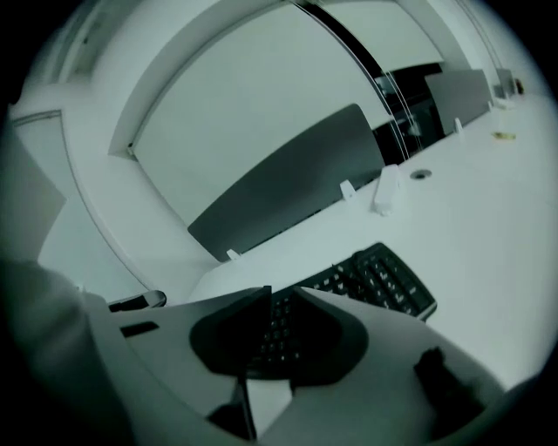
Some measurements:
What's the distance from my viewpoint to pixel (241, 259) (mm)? 555 mm.
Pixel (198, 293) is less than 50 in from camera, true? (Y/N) Y.
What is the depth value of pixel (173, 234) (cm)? 68.9 cm.
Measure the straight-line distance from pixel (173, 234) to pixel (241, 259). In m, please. 0.517 m.
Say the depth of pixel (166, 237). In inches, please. 24.9 in.
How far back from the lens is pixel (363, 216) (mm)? 303 mm.
